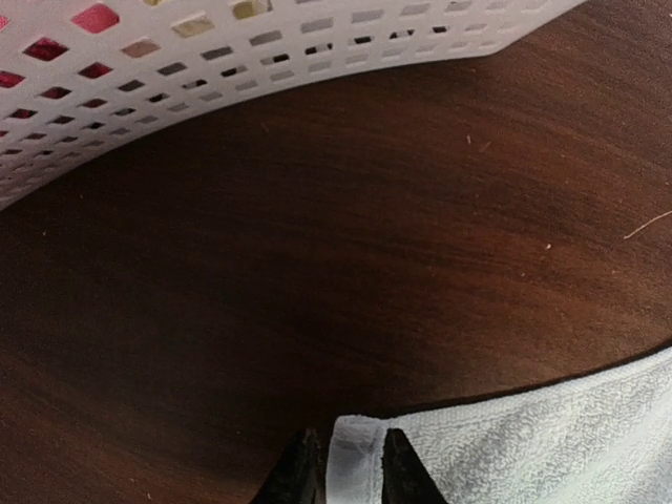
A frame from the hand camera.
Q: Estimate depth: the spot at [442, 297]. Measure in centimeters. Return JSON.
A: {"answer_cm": 10.6}
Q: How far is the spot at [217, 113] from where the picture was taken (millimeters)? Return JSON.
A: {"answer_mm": 112}
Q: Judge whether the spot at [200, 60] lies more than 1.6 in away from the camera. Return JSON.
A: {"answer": true}
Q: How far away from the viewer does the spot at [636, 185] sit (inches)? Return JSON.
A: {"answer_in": 4.1}
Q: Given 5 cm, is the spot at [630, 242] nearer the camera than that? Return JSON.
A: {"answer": false}
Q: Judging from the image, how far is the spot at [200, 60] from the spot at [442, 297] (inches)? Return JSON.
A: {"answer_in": 3.7}
